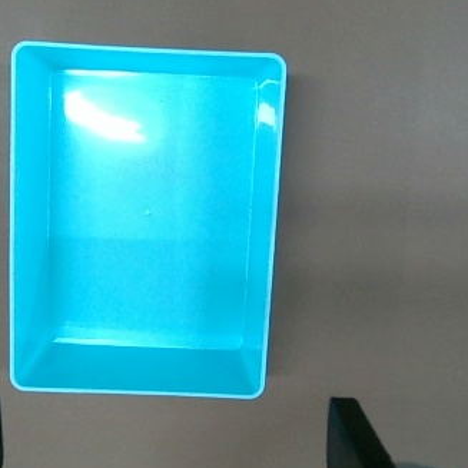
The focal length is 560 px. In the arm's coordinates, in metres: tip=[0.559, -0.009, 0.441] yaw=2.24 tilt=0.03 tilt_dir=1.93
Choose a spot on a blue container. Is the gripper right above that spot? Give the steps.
Blue container: at (265, 215)
Spot straight below the gripper: (178, 236)
Error right in the image ≈ 0.087 m
Error up in the image ≈ 0.027 m
Image right, in the arm's axes = (cos(yaw), sin(yaw)) = (cos(2.24), sin(2.24)) = (-0.620, 0.784)
Image up, in the arm's axes = (-sin(yaw), cos(yaw)) = (-0.784, -0.620)
Move = error right × image right + error up × image up = 0.087 × (-0.620, 0.784) + 0.027 × (-0.784, -0.620) = (-0.075, 0.051) m
Target = tip + move = (0.559, -0.009) + (-0.075, 0.051) = (0.484, 0.042) m
Length of the move = √((-0.075)² + 0.051²) = 0.091 m
Lined up (within 0.02 m)? 0.091 ≥ 0.02, so no
